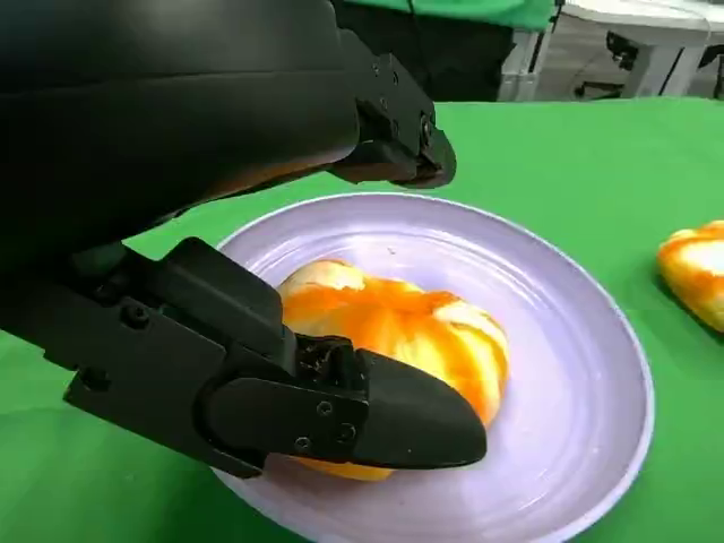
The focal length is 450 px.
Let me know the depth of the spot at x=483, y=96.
Depth: 81.6 centimetres.

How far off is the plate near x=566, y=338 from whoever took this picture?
It's 20.9 centimetres away.

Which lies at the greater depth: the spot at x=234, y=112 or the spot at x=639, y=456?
The spot at x=639, y=456 lies farther out.

